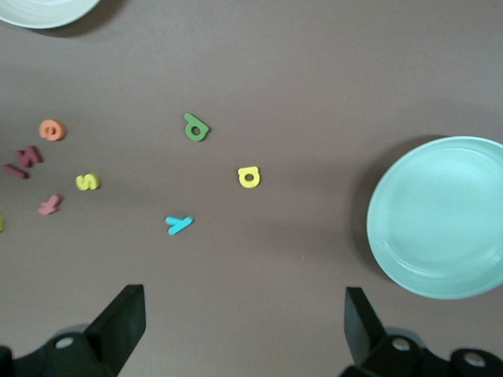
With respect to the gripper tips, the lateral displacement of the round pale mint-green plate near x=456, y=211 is 9.4 inches to the right.
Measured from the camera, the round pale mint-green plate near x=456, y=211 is 16.0 inches away.
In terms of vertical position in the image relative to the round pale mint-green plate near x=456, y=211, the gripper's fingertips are further down.
